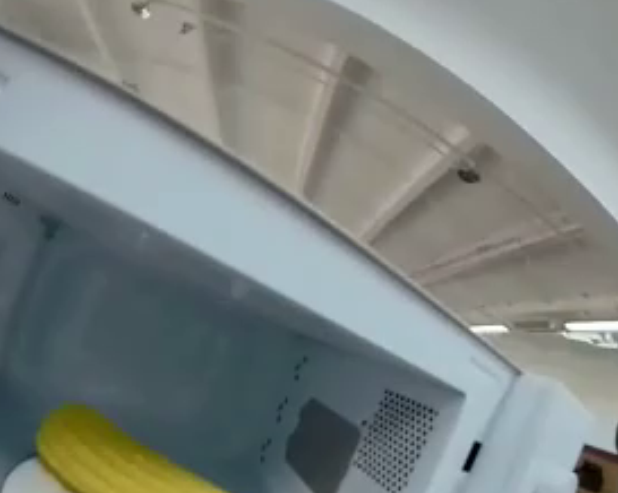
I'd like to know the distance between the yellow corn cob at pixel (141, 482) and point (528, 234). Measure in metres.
approx 4.12 metres
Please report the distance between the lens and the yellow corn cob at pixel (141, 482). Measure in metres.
The yellow corn cob at pixel (141, 482) sits about 0.17 metres away.
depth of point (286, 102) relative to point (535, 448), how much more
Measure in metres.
3.81 metres more distance.
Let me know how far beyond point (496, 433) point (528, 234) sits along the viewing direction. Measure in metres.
3.25 metres.
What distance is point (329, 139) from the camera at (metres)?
Roughly 4.26 metres.
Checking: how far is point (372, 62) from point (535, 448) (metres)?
That's roughly 1.56 metres.
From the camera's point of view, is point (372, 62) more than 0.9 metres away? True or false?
true
